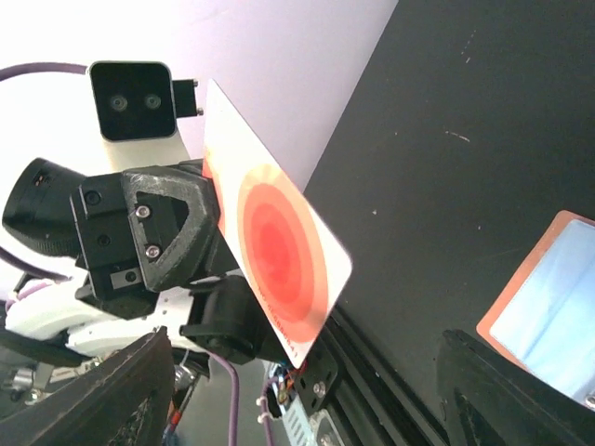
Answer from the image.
Operator: the card at (279,249) or the holder at (550,308) nearer to camera
Options: the card | the holder
Robot: the card
Operator: the spot at pixel (145,128) or the spot at pixel (548,143) nearer to camera
Options: the spot at pixel (145,128) | the spot at pixel (548,143)
Robot: the spot at pixel (145,128)
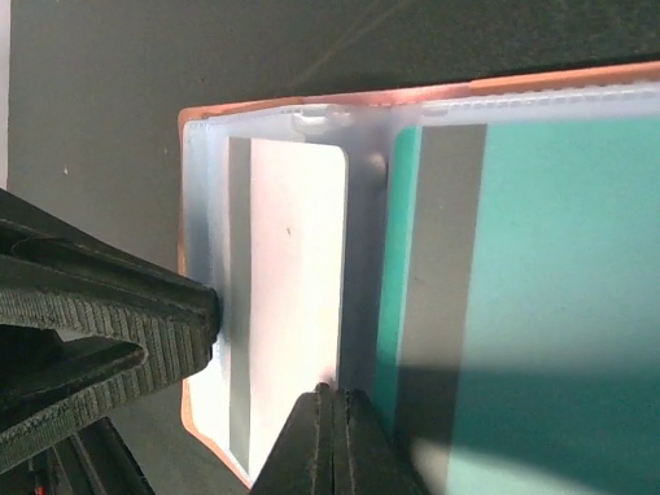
Operator: the spot at pixel (36,121) or the spot at pixel (361,403) nearer to camera
Options: the spot at pixel (361,403) | the spot at pixel (36,121)
Robot: the spot at pixel (361,403)
Operator: the teal card at (582,293) or the spot at pixel (304,303) nearer to camera
Options: the teal card at (582,293) | the spot at pixel (304,303)
Robot: the teal card at (582,293)
